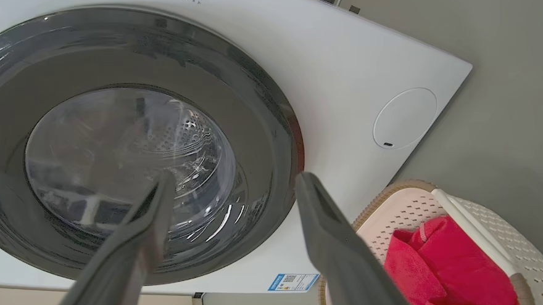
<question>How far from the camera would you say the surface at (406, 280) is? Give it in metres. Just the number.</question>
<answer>0.476</answer>
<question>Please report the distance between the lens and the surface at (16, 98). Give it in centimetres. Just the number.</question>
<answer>32.1</answer>
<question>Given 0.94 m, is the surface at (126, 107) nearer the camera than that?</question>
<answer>yes</answer>
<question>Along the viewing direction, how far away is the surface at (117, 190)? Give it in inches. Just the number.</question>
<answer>19.2</answer>
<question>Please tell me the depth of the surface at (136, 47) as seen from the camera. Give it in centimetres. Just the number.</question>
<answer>32.0</answer>
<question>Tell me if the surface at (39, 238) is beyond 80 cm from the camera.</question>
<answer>no</answer>
